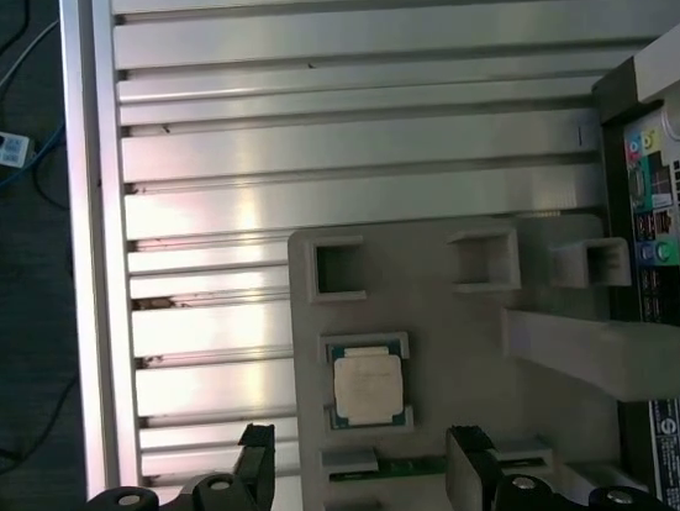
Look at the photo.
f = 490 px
Give the depth of the slatted aluminium table seen at <310, 101> relative to the camera. Give it in cm.
33.8 cm
Give me the range from the camera to the grey plastic fixture plate seen at <431, 324>. Give it in cm.
32.9 cm
camera to point <1, 321> distance pls
Give it in cm.
111.8 cm
